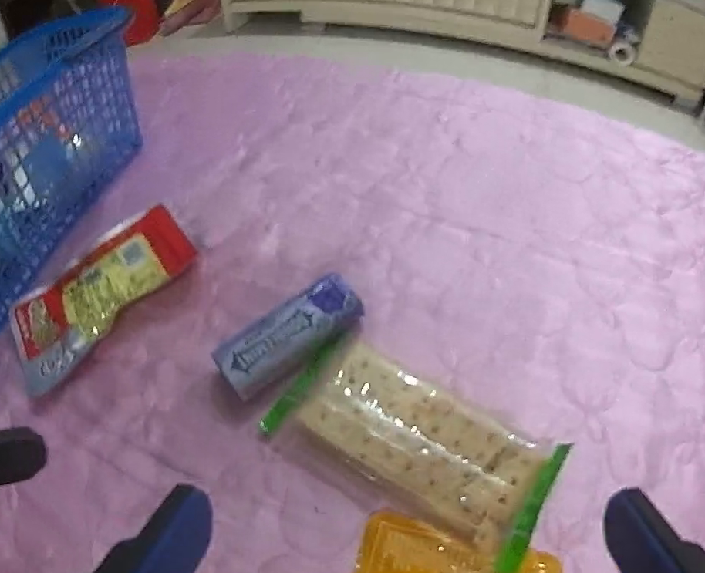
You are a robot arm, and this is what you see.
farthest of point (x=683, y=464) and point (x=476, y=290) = point (x=476, y=290)
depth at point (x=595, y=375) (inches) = 8.5
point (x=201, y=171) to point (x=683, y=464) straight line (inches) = 14.0
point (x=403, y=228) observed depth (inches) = 11.1
